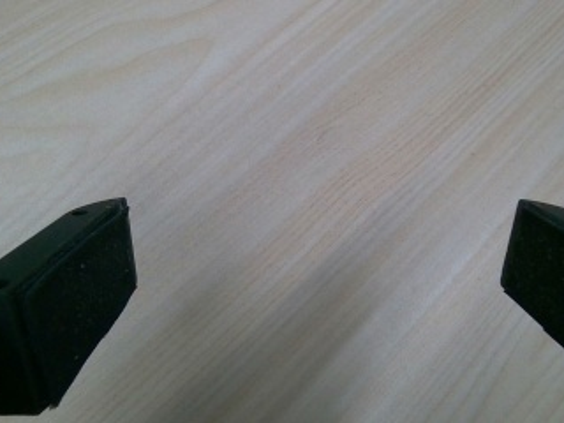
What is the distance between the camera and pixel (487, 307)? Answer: 135 millimetres
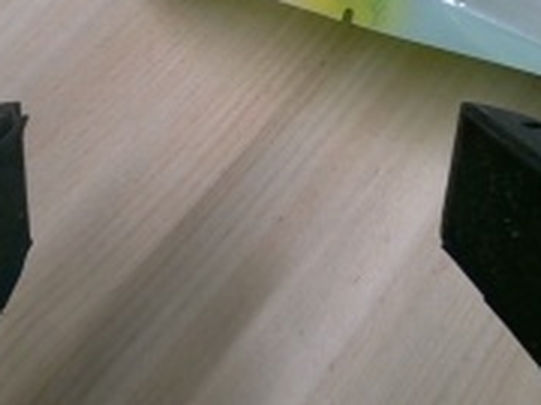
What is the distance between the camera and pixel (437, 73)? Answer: 161 millimetres
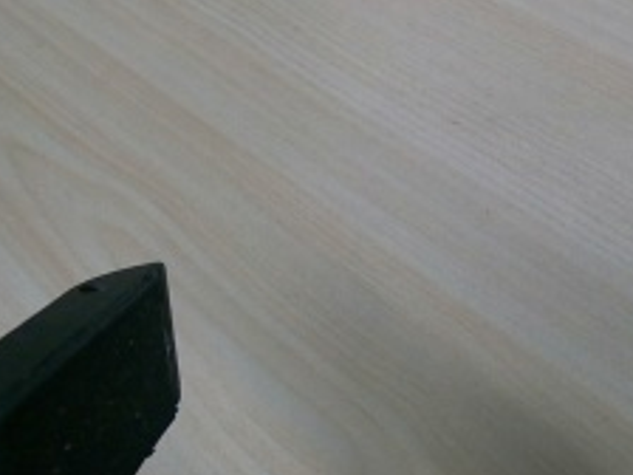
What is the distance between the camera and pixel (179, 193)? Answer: 189 millimetres
